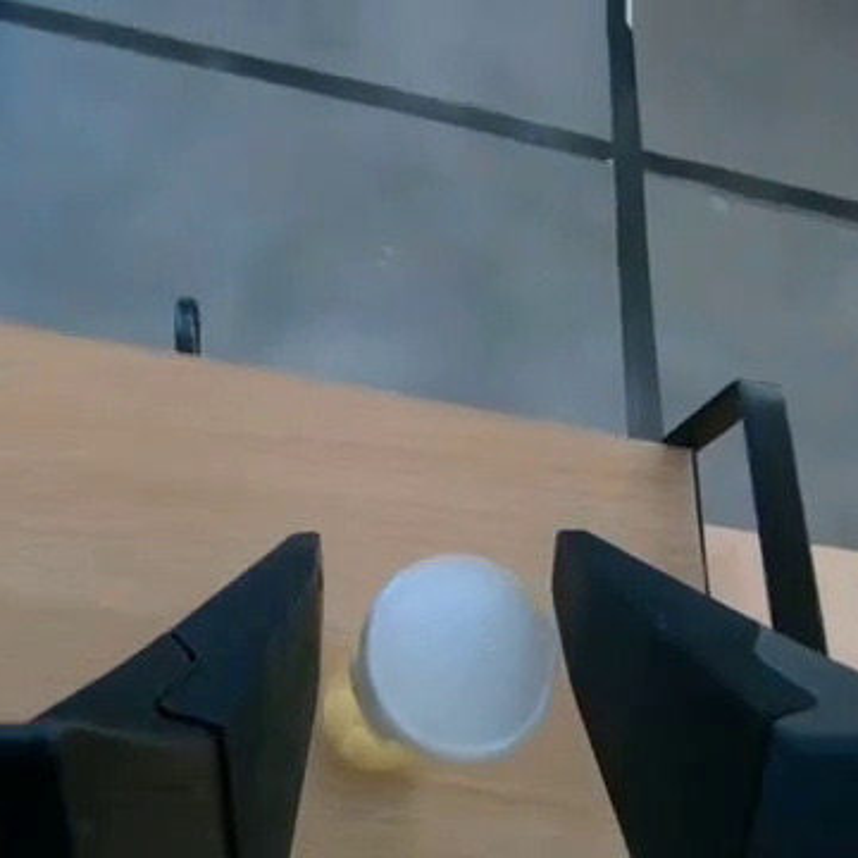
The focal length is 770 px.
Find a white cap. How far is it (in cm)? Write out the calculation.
Pixel: (518, 656)
Edge pixels: (425, 755), (490, 560)
Span in the image = √((490 - 425)² + (755 - 560)²) = 206 px
Actual span ≈ 2.7 cm
Depth = focal length × actual span / span in the image = 770 × 2.7 / 206 = 10.1 cm
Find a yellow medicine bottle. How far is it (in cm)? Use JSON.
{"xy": [451, 663], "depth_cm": 10.0}
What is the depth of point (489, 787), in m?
0.153
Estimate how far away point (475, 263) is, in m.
1.546
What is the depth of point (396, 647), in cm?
10.0
